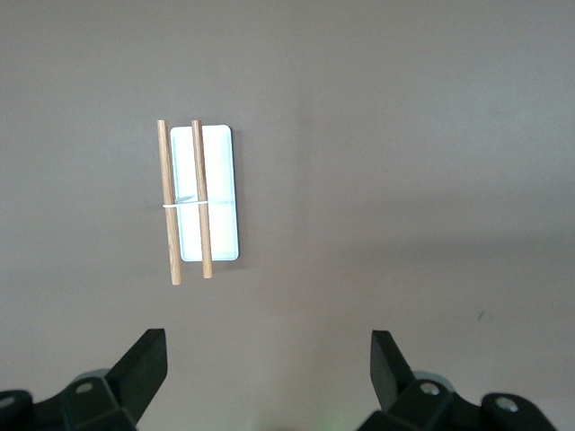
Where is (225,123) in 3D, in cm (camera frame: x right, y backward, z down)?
(-11.4, -60.8, -16.8)

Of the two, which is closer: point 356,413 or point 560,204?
point 560,204

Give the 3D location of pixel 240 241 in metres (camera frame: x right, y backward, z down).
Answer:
(-0.092, -0.640, 0.040)

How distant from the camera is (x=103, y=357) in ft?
2.251

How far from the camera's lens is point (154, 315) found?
669 mm

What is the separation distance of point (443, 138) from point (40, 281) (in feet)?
2.601

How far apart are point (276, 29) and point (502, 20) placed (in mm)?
373

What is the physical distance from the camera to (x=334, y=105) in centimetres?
59.7

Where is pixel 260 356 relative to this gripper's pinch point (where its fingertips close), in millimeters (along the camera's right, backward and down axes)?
(-47, -510, 203)

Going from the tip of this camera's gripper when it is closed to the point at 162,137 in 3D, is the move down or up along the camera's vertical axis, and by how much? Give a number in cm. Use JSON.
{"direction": "up", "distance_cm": 17.5}

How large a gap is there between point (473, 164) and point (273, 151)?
0.351 m

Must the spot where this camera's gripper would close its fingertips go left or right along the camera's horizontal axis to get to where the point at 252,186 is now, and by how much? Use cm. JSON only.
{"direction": "left", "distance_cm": 5.6}

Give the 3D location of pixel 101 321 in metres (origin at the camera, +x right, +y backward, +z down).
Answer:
(-0.368, -0.675, 0.199)

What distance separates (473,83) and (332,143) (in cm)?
25.5

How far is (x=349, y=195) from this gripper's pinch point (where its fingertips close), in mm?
482

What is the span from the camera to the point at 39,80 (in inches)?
23.91

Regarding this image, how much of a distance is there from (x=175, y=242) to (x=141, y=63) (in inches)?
12.88

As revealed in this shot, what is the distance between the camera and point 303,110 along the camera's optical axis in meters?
0.600

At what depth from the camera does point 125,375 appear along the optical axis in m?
0.115

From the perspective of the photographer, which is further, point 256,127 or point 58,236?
point 58,236

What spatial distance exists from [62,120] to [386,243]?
62.3cm

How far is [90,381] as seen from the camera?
0.106 m

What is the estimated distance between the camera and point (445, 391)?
0.338 feet

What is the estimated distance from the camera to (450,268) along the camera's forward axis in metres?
0.633
